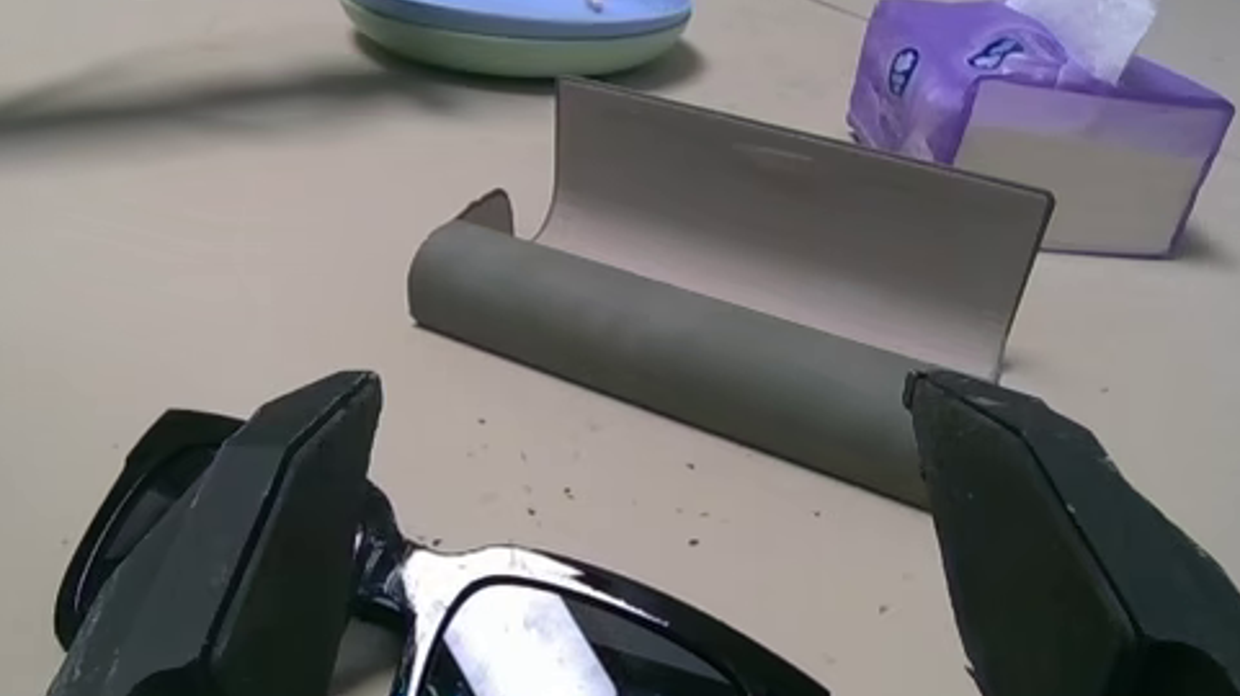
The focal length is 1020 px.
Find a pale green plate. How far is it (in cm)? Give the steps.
Position in the image: (452, 50)
Edge pixels: (362, 32), (654, 57)
Apparent span = sqrt((654 - 362)^2 + (57 - 32)^2) = 293 px
Physical span ≈ 14.4 cm
Distance from the camera = focal length * physical span / apparent span = 1020 * 14.4 / 293 = 50.1 cm
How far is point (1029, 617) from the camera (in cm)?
9.3
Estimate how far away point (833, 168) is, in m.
0.29
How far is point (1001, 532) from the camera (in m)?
0.10
